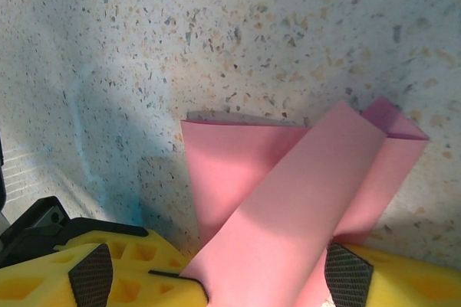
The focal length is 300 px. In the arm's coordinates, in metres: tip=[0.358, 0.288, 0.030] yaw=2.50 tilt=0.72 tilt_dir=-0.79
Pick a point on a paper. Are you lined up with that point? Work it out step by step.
Paper: pixel (265, 181)
Going straight down, the gripper lands at: (239, 243)
Gap right in the picture ≈ 0.007 m
Gap up in the picture ≈ 0.024 m
Picture right, in the arm's axes = (cos(yaw), sin(yaw)) = (cos(2.50), sin(2.50)) = (-0.801, 0.598)
Picture up, in the arm's axes = (-sin(yaw), cos(yaw)) = (-0.598, -0.801)
Move = gap right * picture right + gap up * picture up = 0.007 * (-0.801, 0.598) + 0.024 * (-0.598, -0.801) = (-0.020, -0.015) m
Goal = tip + move = (0.358, 0.288) + (-0.020, -0.015) = (0.338, 0.273) m
Distance to move = sqrt((-0.020)^2 + (-0.015)^2) = 0.025 m
Lined up (within 0.02 m)? 0.025 >= 0.02, so no
